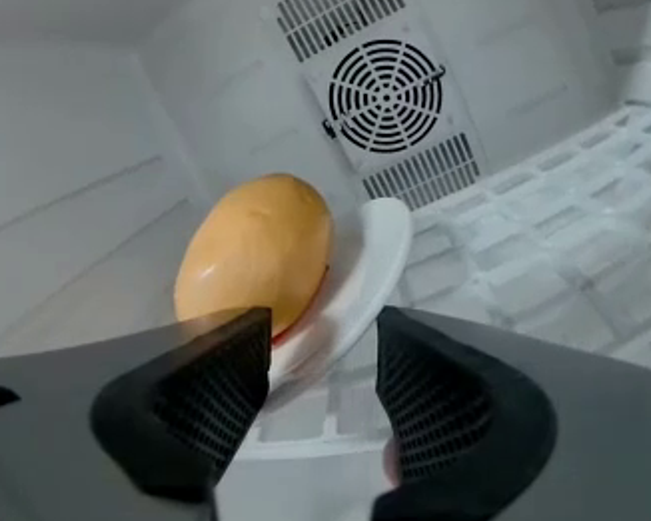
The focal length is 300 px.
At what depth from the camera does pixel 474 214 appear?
0.18 meters

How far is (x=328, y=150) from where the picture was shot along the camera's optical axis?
0.21m

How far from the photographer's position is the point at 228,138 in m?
0.21

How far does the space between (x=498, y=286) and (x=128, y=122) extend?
0.25m

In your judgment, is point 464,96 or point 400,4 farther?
point 464,96

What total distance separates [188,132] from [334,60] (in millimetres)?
130

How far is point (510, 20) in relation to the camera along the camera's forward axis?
0.471 feet

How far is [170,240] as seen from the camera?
0.20 m

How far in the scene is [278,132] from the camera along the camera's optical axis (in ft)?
0.68

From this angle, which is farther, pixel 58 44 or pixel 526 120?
pixel 526 120

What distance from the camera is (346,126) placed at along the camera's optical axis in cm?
19.6

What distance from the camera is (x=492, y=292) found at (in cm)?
13.0

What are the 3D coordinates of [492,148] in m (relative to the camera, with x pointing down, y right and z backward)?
(-0.076, 0.126, -0.197)

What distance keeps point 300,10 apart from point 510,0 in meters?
0.15

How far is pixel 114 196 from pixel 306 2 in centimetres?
18.4

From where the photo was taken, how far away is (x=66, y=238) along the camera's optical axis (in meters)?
0.13

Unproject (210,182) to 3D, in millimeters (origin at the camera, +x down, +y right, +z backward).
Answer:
(-61, -96, -236)

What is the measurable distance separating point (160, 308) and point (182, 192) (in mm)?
92

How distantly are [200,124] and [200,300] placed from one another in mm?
159

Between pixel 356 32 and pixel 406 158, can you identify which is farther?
pixel 406 158

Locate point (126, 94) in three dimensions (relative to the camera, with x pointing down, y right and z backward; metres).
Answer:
(-0.112, -0.150, -0.174)
